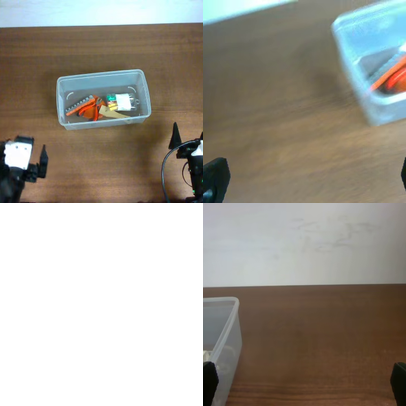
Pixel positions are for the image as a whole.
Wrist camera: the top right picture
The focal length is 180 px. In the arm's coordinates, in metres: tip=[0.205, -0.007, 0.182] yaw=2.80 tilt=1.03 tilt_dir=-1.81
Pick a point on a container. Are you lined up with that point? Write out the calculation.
Container: at (362, 84)
Where the gripper would land if lowered vertically: (339, 199)
Offset right in the image: about 0.045 m
Offset up in the image: about 0.138 m
Image right, in the arm's axes = (cos(yaw), sin(yaw)) = (cos(2.80), sin(2.80)) = (-0.942, 0.335)
Image up, in the arm's axes = (-sin(yaw), cos(yaw)) = (-0.335, -0.942)
Move = offset right * image right + offset up * image up = 0.045 * (-0.942, 0.335) + 0.138 * (-0.335, -0.942) = (-0.089, -0.115) m
New position = tip + move = (0.205, -0.007) + (-0.089, -0.115) = (0.116, -0.122) m
Length of the move = sqrt((-0.089)^2 + (-0.115)^2) = 0.145 m
Lined up (within 0.02 m)? 0.145 >= 0.02, so no
